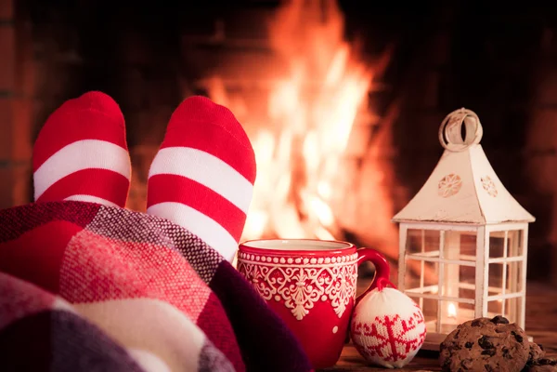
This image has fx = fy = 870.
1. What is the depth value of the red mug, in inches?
approximately 26.2 in
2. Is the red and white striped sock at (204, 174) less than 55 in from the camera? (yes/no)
yes
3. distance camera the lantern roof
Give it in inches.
approximately 27.9 in
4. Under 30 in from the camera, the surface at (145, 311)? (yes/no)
yes
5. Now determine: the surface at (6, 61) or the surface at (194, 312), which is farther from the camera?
the surface at (6, 61)
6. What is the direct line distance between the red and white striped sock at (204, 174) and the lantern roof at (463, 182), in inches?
approximately 8.5 in
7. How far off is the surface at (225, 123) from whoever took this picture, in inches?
approximately 30.8 in
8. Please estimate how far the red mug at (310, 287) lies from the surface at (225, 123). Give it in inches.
approximately 7.5 in
